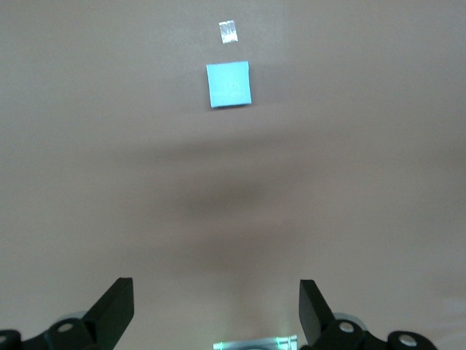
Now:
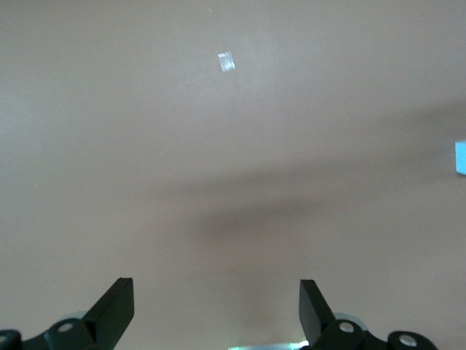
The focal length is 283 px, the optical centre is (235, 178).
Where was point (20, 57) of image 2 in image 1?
out of view
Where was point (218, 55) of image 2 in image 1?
[219, 23]
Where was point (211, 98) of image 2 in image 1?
[208, 74]
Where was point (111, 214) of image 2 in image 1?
[86, 203]
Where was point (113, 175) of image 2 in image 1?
[89, 159]
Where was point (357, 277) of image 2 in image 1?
[352, 271]
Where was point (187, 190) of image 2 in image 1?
[176, 179]
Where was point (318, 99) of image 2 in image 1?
[329, 83]
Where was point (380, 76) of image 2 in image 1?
[397, 61]
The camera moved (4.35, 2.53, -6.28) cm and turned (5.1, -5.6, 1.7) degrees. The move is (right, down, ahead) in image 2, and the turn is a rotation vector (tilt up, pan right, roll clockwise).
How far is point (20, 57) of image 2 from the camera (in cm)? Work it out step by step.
Match in image 1: out of view, so can't triangulate
Estimated depth ≈ 53.9 cm
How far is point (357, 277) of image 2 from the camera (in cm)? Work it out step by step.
Match in image 1: (352, 271)
Lens distortion: small
Corrected for the turn = (352, 271) rotated by (-5.1, 5.6, -1.7) degrees = (394, 301)
Parallax in x = 394 - 357 = 37 px
Pixels from centre = 394 - 235 = 159 px
Depth = (focal length × move right - pixels from centre × move ahead) / parallax = (283 × 4.35 - 159 × (-6.28)) / 37 = (1231.05 - (-998.52)) / 37 = 2229.57 / 37 = 60.3 cm
